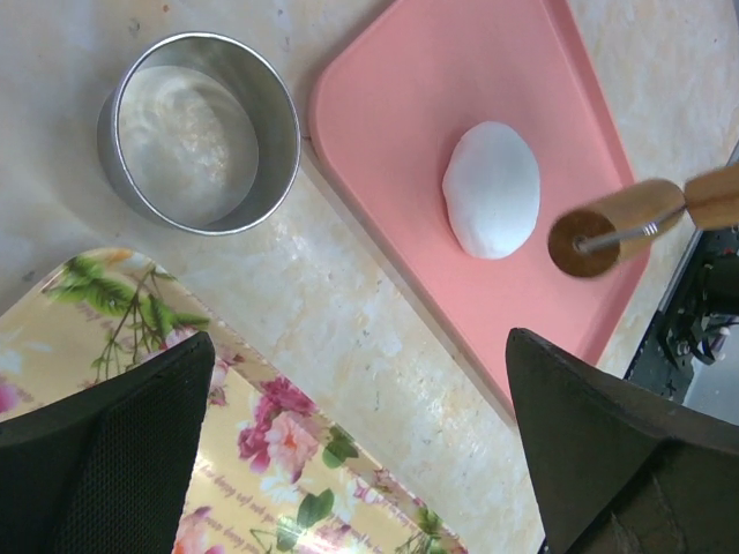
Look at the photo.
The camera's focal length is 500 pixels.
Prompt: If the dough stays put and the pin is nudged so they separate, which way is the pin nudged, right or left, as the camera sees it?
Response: Right

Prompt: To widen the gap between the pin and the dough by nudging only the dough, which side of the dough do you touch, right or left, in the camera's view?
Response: Right

